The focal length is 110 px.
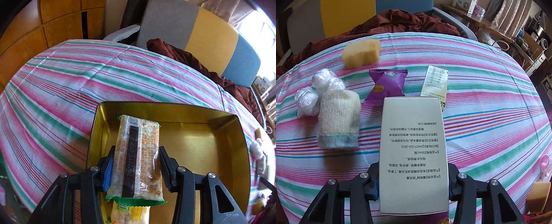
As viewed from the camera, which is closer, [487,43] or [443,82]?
[443,82]

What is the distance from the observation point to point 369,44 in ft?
0.539

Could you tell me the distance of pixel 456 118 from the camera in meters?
0.151

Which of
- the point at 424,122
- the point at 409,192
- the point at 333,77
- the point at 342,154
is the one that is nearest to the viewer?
the point at 409,192

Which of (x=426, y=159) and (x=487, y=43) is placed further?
(x=487, y=43)

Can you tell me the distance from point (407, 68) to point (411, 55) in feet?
0.137

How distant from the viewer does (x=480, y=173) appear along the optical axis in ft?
0.379

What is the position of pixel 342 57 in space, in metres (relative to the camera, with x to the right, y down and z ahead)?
(-0.120, -0.097, 0.150)

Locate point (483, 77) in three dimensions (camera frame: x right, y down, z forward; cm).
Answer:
(14.8, -7.7, 20.3)

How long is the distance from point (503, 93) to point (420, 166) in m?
0.238

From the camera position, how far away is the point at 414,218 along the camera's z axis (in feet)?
0.277

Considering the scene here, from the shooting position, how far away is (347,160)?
0.364 feet

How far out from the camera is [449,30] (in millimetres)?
363

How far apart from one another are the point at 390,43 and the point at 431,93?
0.598 feet

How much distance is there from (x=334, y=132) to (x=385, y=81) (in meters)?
0.082

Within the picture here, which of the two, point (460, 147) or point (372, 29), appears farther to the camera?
point (372, 29)

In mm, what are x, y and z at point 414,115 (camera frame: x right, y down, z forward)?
(0, 3, 95)

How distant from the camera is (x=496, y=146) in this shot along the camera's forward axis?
136 mm

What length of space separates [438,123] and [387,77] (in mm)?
85

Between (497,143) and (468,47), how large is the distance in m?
0.266

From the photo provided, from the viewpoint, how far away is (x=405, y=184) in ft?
0.224

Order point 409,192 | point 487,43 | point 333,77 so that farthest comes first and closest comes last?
point 487,43 > point 333,77 > point 409,192

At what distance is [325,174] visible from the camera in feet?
0.315
